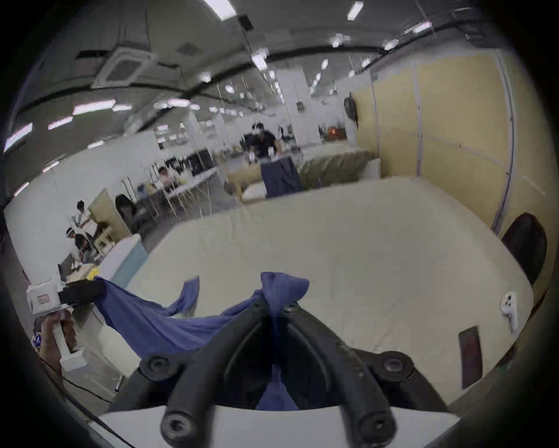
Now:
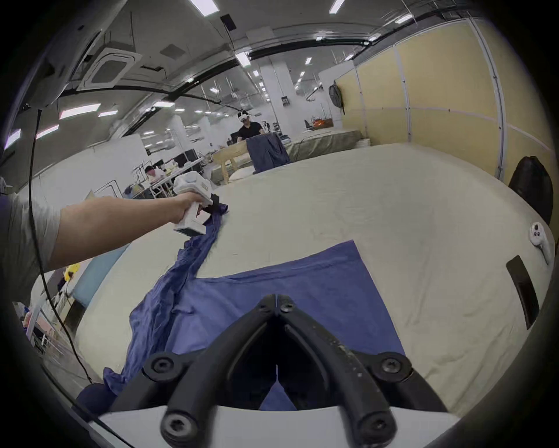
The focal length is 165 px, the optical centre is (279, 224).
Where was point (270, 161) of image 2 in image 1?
[282, 185]
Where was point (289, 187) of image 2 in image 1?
[297, 227]
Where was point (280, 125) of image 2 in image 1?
[294, 130]
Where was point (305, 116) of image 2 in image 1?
[319, 122]
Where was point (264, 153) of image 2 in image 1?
[277, 177]
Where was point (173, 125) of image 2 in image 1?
[187, 121]
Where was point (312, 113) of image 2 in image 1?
[327, 118]
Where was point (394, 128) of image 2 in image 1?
[404, 152]
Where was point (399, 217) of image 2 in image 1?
[377, 278]
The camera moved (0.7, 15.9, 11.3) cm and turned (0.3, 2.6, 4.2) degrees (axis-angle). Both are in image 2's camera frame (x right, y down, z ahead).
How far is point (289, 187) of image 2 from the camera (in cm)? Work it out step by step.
In image 1: (297, 227)
Lens distortion: small
With the camera's turn undone = (297, 227) rotated by (-0.3, -2.6, -4.2) degrees = (290, 227)
Disparity in y = 227 - 187 = 40 px
Pixels from centre = 227 - 224 = 3 px
Depth = (focal length * move down - pixels from centre * move ahead) / disparity = (165 * 15.9 - 3 * 11.3) / 40 = (2623.5 - 33.9) / 40 = 2589.6 / 40 = 64.7 cm
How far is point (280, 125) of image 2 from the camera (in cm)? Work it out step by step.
In image 1: (294, 130)
Lens distortion: too large to triangulate
Estimated depth ≈ 563.7 cm
